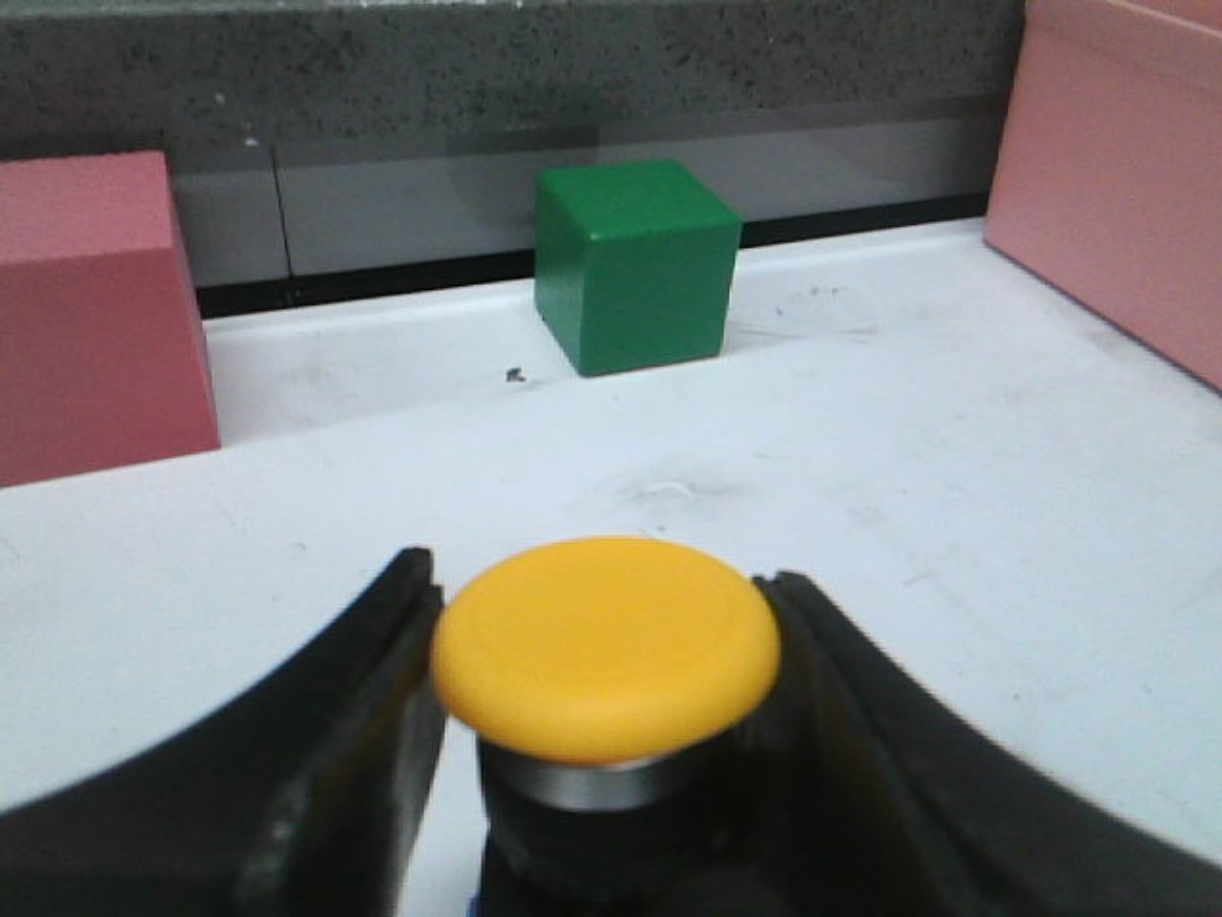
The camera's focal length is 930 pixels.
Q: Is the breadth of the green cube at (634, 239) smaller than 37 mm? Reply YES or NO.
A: NO.
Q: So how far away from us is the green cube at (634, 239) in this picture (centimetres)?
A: About 26.5 cm from the camera.
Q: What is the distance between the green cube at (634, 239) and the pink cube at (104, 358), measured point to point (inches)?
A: Estimated: 5.4 in.
